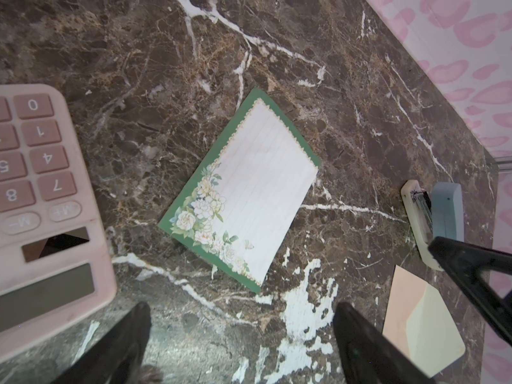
Q: Would the calculator get closer to the centre if the camera's view shifted right?
[1] yes
[2] no
A: [2] no
Q: Which of the gripper's sides, right or left, faces the calculator from the wrist camera's view?
[1] right
[2] left
A: [2] left
Q: With equal real widths, which would appear narrower in the image: the calculator or the letter?
[1] the calculator
[2] the letter
A: [2] the letter
